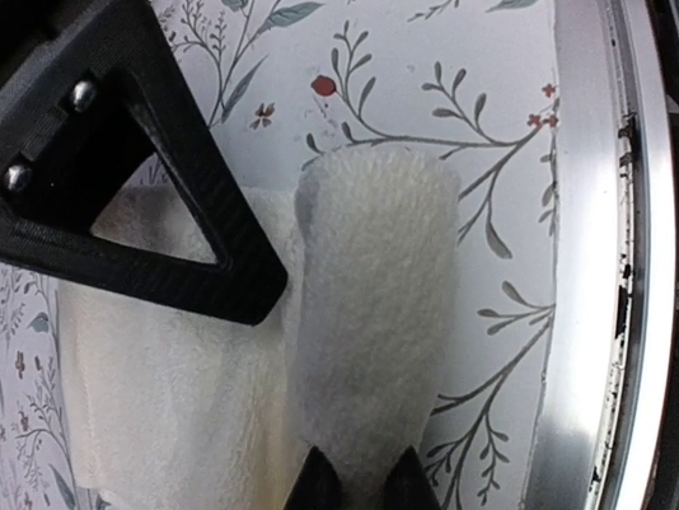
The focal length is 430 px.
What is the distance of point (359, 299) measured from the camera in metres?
0.08

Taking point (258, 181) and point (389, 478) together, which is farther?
point (258, 181)

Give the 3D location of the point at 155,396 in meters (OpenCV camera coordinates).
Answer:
(-0.065, 0.050, 0.138)

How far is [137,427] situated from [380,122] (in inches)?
5.42

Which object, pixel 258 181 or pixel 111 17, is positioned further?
pixel 258 181

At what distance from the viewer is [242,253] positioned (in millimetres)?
99

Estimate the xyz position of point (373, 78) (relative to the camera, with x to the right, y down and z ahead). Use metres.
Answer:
(0.011, -0.058, 0.133)

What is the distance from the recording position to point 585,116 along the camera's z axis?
4.09 inches

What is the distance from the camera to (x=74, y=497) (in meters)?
0.17

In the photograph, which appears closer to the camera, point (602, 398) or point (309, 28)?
point (602, 398)

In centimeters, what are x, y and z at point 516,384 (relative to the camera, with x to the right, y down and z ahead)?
(4.4, 3.3, 9.9)

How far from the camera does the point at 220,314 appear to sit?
98mm

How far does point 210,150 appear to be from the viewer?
90 millimetres

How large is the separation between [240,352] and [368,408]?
0.187 ft

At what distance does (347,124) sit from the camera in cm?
13.4

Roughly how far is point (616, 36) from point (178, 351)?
0.18 meters

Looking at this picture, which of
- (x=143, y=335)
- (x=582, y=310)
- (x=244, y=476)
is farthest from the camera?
(x=143, y=335)

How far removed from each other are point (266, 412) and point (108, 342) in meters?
0.07

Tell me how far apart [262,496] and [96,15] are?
13.2 centimetres

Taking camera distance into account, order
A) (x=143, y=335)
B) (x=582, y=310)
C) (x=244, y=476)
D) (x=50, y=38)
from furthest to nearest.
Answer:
(x=143, y=335) → (x=244, y=476) → (x=582, y=310) → (x=50, y=38)

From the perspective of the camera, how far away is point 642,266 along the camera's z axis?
0.10 metres

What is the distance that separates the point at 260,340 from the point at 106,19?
0.09 meters

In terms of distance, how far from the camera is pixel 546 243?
0.10 meters
